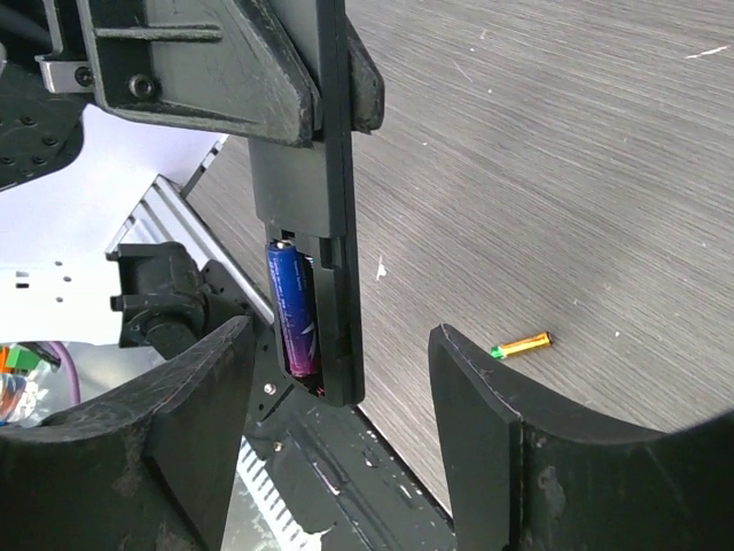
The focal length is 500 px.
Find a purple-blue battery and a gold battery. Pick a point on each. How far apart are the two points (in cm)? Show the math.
Purple-blue battery: pixel (284, 261), depth ≈ 14.6 cm
Gold battery: pixel (538, 341), depth ≈ 35.0 cm
Offset in the image plane ≈ 16.0 cm
Depth offset = 35.0 − 14.6 = 20.4 cm
Distance = √(offset in the image plane² + depth offset²) = √(16.0² + 20.4²) = 25.9 cm
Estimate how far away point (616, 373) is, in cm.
32.3
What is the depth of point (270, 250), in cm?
14.9
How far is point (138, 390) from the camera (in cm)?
9.0
